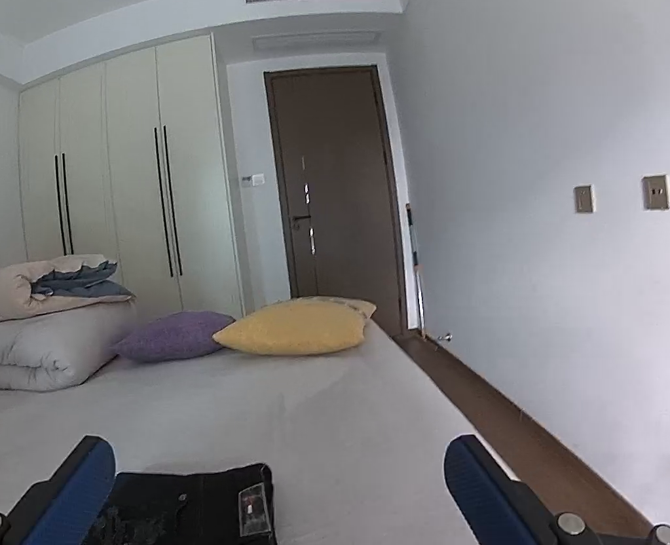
### Let me know the depth of the surface at (294, 489). (in m) Just the number.
0.49

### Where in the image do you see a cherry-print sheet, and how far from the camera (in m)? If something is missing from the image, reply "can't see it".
can't see it

### The smooth white bed sheet at (344, 422) is how far from the camera in m? Just the number. If something is missing from the image, reply "can't see it".
0.68

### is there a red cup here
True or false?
False.

### What depth does the camera see the surface at (35, 189) at in m? Just the number.
2.55

